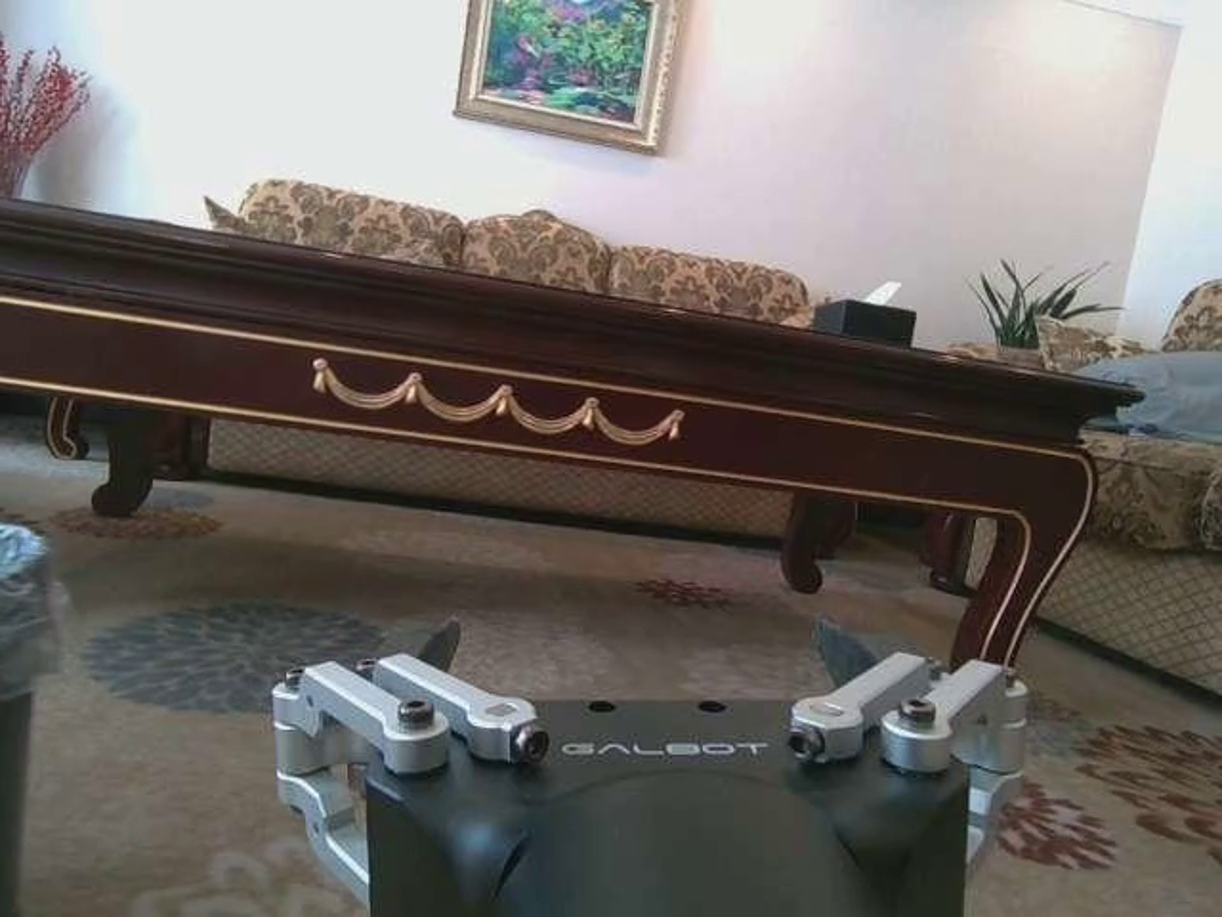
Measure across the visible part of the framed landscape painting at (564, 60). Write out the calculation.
Real span ≈ 79.1 cm
Opposite edges: (465, 45), (669, 77)
Apparent span = √((669 - 465)² + (77 - 45)²) = 206 px
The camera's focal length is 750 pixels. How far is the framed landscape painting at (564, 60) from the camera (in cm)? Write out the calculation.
Distance = focal length · real span / apparent span = 750 · 79.1 / 206 = 288.0 cm
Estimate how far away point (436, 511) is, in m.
2.10
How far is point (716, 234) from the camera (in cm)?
303.4
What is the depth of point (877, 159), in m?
3.09
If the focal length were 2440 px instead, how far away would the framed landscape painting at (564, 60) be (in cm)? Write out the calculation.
Distance = focal length · real span / apparent span = 2440 · 79.1 / 206 = 936.9 cm
